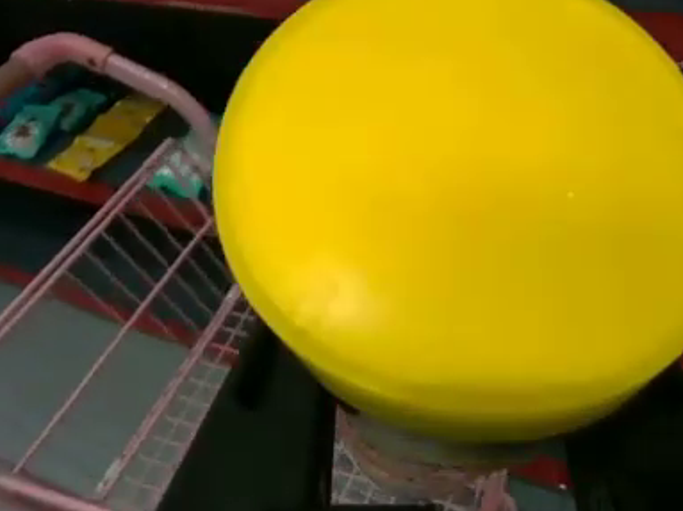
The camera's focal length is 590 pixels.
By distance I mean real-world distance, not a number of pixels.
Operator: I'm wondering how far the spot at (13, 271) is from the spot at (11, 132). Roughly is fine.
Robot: 52 cm
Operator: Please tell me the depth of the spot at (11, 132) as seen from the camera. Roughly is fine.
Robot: 123 cm
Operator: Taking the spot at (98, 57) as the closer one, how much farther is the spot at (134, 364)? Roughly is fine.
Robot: 81 cm
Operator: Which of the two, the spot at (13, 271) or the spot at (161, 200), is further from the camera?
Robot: the spot at (13, 271)
